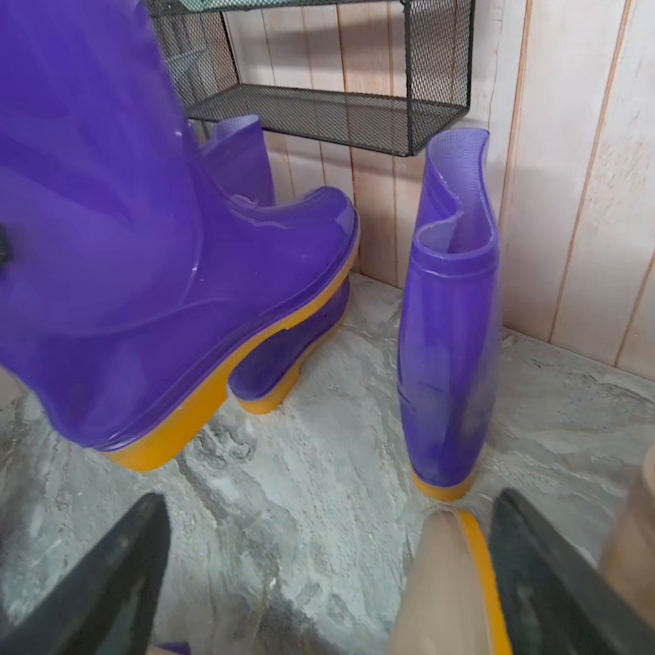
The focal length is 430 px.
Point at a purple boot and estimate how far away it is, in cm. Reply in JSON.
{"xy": [449, 314], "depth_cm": 24.2}
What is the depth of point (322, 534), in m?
0.388
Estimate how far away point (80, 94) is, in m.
0.188
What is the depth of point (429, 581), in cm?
27.9
